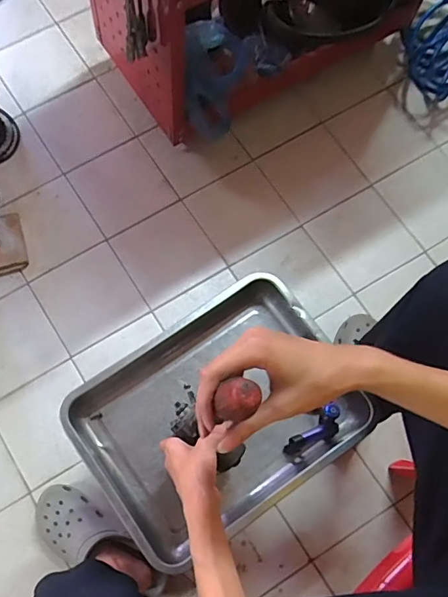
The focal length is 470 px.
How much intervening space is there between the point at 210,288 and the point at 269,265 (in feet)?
0.480

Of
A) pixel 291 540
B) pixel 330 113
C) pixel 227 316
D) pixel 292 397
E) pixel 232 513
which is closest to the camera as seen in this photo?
pixel 292 397

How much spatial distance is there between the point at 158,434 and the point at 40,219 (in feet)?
2.151

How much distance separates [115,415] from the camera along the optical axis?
0.683 meters

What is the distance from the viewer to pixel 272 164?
121.2cm

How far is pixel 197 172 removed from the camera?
1.236 m

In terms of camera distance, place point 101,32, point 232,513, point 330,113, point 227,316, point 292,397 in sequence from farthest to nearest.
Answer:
point 330,113, point 101,32, point 227,316, point 232,513, point 292,397

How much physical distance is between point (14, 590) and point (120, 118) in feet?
3.599

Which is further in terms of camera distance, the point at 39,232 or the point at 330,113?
the point at 330,113

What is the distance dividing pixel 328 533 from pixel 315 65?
106.0 cm

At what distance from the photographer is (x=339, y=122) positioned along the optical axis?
1299 millimetres

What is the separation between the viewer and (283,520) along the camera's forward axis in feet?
2.908

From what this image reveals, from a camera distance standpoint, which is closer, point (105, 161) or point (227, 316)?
point (227, 316)

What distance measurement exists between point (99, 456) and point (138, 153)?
0.777 m

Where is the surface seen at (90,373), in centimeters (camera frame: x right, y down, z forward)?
(-28.8, 16.4, 97.2)

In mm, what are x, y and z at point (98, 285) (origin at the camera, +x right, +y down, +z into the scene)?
(-285, -25, 1043)

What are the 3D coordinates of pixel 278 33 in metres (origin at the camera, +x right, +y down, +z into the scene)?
(0.117, -0.606, 1.232)

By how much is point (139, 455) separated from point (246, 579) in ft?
1.279

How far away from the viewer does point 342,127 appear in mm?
1292

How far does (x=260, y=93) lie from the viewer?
1174 millimetres

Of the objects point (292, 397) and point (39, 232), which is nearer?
point (292, 397)

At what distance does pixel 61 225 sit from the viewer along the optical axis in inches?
43.11

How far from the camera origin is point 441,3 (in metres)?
1.381
